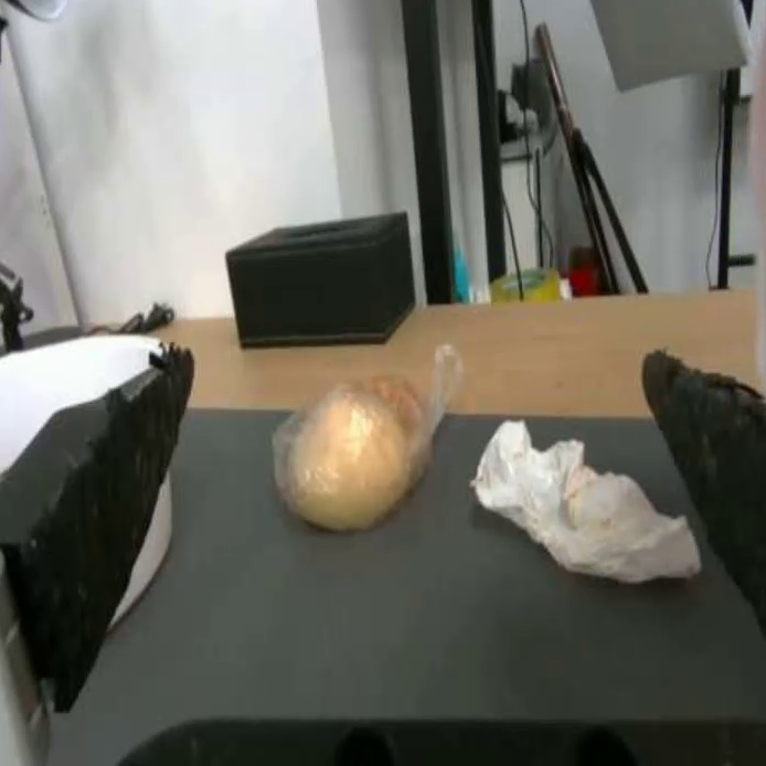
How long is the black box in actual size? [millimetres] Tell me briefly.

That's around 224 millimetres.

How long would the white tissue at 596,521 be if I held it up to a ruler? [millimetres] Tell me briefly.

119 millimetres.

